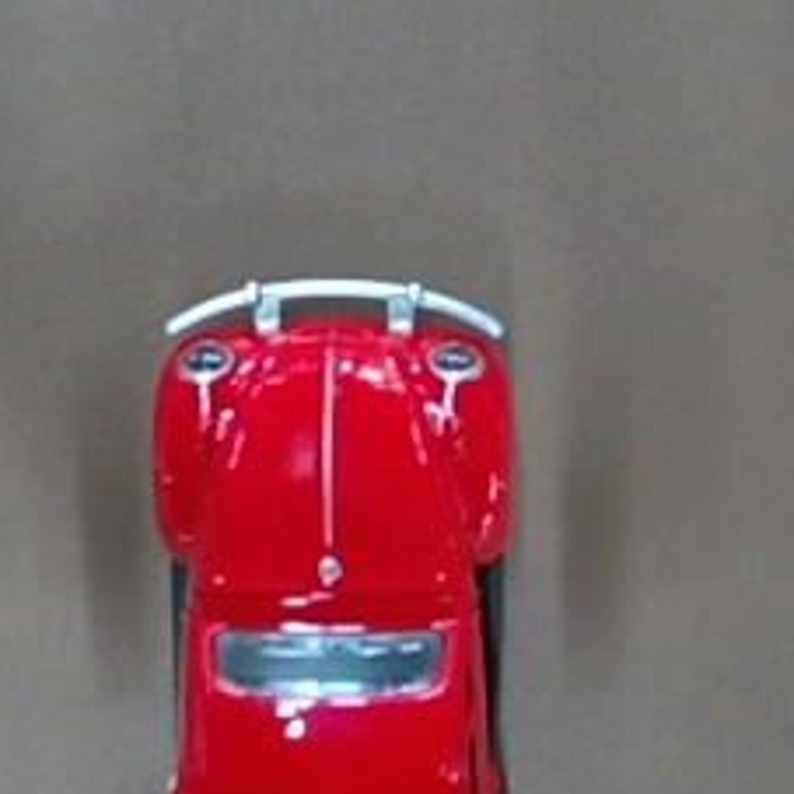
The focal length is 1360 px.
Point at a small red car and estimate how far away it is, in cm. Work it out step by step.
Position in the image: (330, 428)
Endpoints: (176, 699), (494, 699)
Apparent size = 494 - 176 = 318 px
Actual size ~ 3.6 cm
Distance = focal length * actual size / apparent size = 1360 * 3.6 / 318 = 15.4 cm
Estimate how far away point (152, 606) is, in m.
0.187
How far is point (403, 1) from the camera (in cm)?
17.5
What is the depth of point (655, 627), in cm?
18.7
